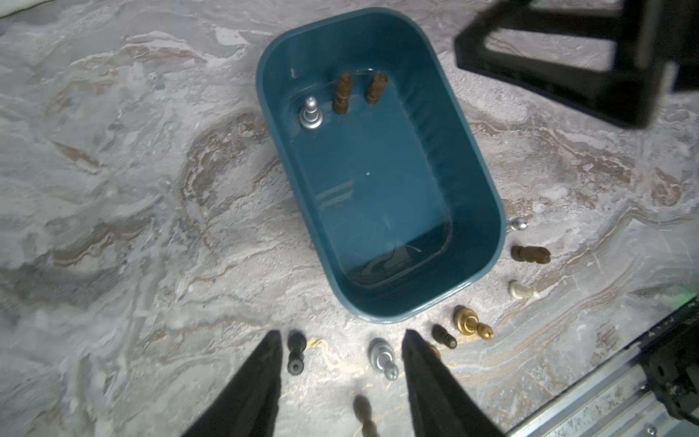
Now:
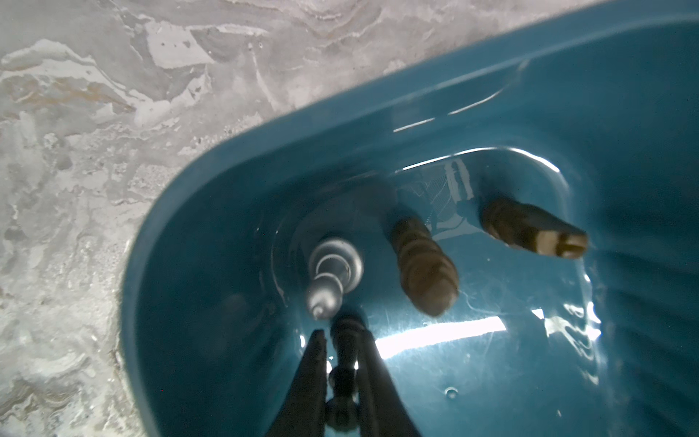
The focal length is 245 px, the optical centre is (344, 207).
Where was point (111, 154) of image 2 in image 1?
[191, 81]
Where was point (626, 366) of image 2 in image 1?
[423, 144]
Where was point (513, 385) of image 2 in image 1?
[389, 161]
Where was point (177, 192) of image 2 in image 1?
[276, 42]
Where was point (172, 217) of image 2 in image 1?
[274, 48]
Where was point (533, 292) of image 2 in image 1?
[388, 122]
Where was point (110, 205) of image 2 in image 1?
[188, 105]
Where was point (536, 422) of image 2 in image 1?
[401, 176]
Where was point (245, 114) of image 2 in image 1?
hidden
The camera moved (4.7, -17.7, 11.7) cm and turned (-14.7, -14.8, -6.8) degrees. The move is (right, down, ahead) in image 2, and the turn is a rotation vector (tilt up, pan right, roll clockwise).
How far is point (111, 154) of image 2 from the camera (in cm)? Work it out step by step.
Match in image 1: (191, 81)
Lens distortion: small, but non-square pixels can throw off triangulation
Depth by eye ≈ 12.8 cm
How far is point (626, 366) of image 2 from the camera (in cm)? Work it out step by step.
Match in image 1: (423, 144)
Lens distortion: small, but non-square pixels can throw off triangulation
Depth by eye ≈ 10.2 cm
